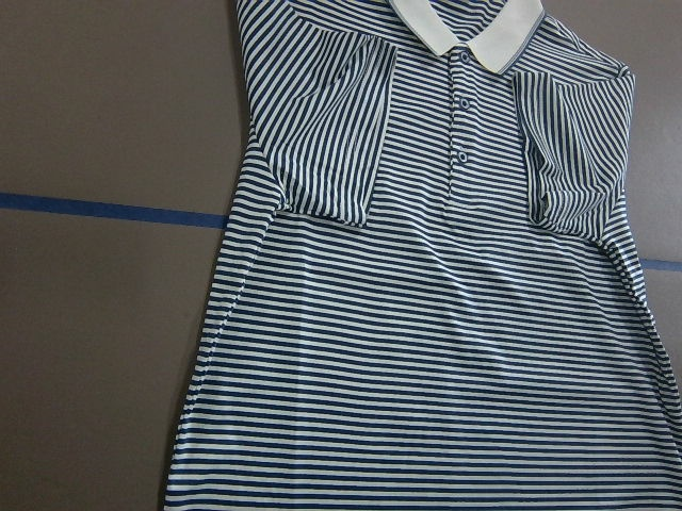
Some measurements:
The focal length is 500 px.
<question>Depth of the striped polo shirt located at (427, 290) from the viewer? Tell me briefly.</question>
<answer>Looking through the camera, the striped polo shirt located at (427, 290) is about 39.8 cm away.</answer>
